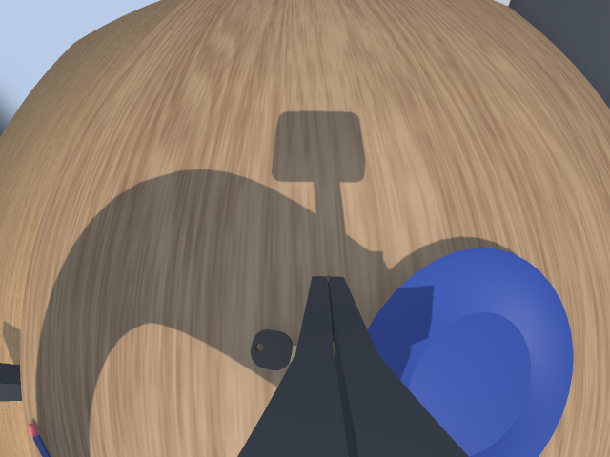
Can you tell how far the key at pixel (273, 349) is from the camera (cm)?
11.1 centimetres.

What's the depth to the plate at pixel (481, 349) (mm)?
103 millimetres.

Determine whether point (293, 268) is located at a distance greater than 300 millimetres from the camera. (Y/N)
N.

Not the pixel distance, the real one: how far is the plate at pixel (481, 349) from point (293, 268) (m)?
0.111 metres.

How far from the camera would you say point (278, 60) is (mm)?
205 millimetres.

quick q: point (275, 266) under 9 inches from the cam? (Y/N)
Y.

